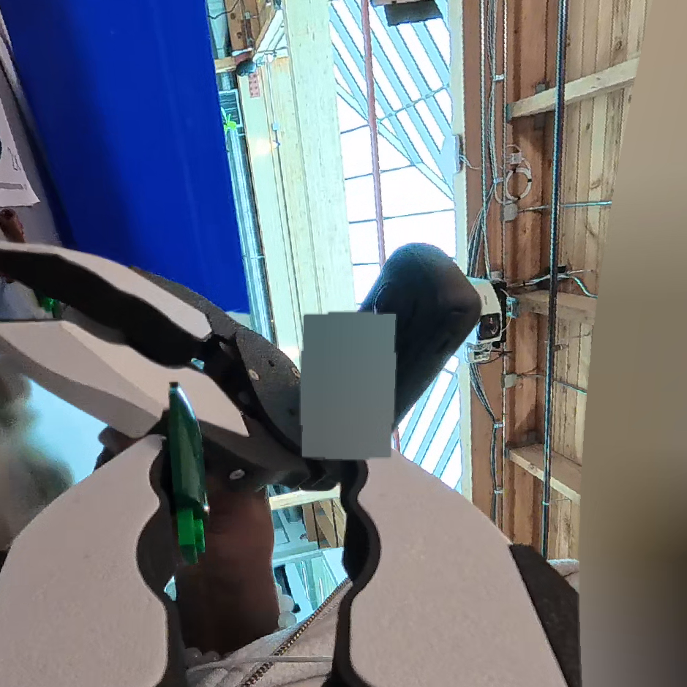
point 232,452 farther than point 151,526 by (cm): 10.8
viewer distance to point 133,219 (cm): 38.3
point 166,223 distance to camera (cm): 38.8
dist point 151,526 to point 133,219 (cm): 32.8
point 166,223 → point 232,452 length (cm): 23.2
